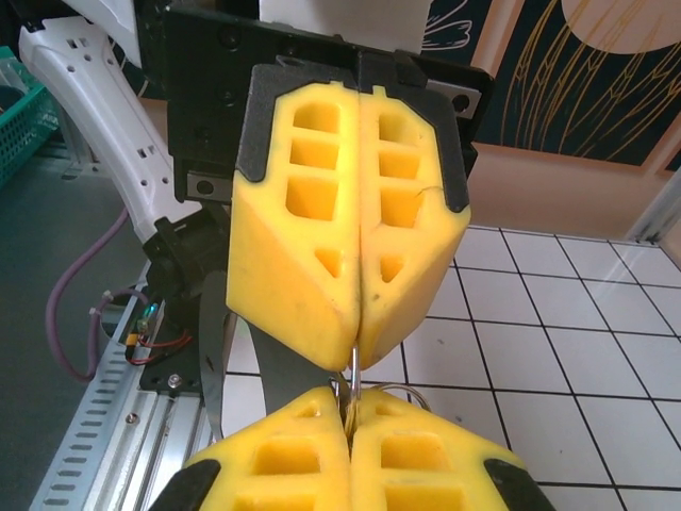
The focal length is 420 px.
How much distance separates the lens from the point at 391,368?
0.48 m

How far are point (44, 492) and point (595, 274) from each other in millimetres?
739

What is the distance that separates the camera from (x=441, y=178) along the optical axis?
0.09 metres

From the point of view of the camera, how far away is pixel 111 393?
411 millimetres

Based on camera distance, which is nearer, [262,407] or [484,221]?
[262,407]

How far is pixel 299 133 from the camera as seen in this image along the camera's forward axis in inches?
3.57

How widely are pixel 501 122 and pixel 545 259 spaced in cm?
22.7

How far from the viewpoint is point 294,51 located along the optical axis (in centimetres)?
11.5

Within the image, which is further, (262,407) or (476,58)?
(476,58)

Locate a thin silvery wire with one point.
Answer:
[354, 380]

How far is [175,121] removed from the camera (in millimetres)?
126

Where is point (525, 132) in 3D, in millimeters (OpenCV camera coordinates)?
(299, -206, 675)

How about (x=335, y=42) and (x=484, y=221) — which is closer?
(x=335, y=42)

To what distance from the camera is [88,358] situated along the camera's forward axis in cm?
42.0

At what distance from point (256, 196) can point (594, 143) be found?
77.1cm

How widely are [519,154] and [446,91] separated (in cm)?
63.8

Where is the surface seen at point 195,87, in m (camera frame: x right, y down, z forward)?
(-0.041, -0.049, 0.119)

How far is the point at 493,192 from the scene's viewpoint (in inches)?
29.28
